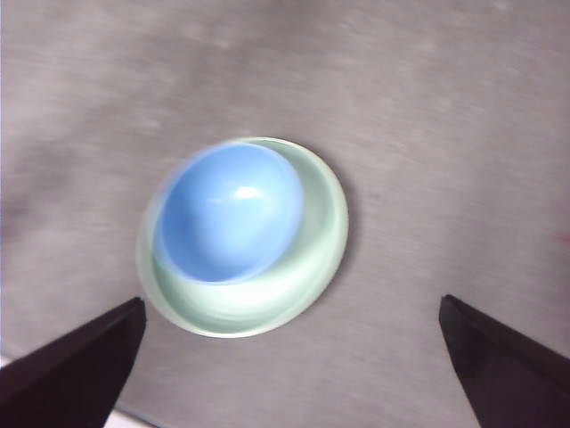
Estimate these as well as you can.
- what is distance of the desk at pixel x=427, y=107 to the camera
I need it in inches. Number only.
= 16.1
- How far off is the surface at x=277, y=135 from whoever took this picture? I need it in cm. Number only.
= 44.3
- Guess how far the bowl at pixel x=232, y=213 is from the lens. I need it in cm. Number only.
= 41.4
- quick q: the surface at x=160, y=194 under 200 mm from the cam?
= no
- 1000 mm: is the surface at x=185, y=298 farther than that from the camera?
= no
